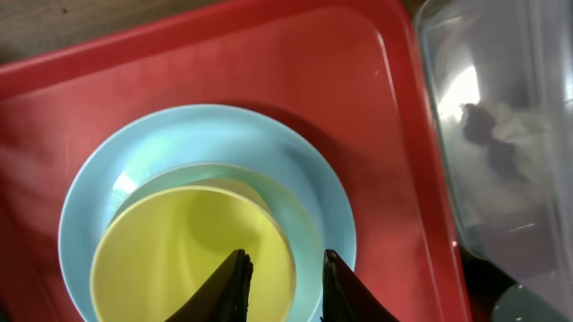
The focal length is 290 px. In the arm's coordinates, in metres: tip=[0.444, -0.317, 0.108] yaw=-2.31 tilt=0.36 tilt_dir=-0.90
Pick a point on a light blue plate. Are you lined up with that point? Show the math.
Light blue plate: at (98, 170)
Going straight down, the gripper lands at: (277, 205)
Gap right in the image ≈ -0.115 m
Gap up in the image ≈ 0.017 m
Image right, in the arm's axes = (cos(yaw), sin(yaw)) = (cos(-2.31), sin(-2.31)) = (-0.674, -0.739)
Image up, in the arm's axes = (-sin(yaw), cos(yaw)) = (0.739, -0.674)
Move = gap right × image right + gap up × image up = -0.115 × (-0.674, -0.739) + 0.017 × (0.739, -0.674) = (0.090, 0.074) m
Target = tip + move = (0.444, -0.317) + (0.090, 0.074) = (0.534, -0.243) m
Length of the move = √(0.090² + 0.074²) = 0.117 m
Lined up (within 0.02 m)? 0.117 ≥ 0.02, so no
